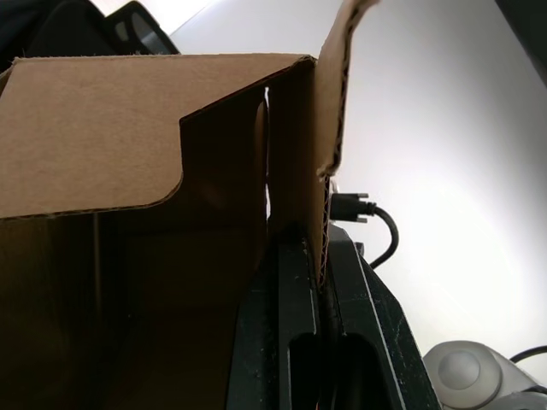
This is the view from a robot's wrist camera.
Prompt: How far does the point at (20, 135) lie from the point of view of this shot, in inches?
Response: 3

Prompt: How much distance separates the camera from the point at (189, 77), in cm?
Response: 7

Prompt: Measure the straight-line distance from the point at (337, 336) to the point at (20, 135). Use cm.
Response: 7

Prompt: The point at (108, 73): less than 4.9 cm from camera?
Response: nope

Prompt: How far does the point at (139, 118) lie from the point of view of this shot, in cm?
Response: 7

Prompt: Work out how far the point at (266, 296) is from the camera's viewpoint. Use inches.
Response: 3

